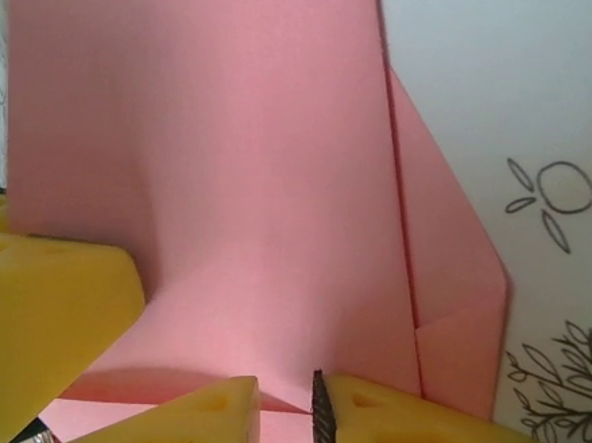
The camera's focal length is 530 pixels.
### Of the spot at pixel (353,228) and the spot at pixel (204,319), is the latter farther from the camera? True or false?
true

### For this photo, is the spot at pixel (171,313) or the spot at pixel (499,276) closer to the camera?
the spot at pixel (499,276)

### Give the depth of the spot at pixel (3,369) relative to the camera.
about 9.0 cm

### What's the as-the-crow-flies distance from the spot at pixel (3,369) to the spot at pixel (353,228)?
about 6.4 cm

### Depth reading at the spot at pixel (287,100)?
about 8.2 cm

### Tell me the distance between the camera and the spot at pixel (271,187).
about 9.1 cm

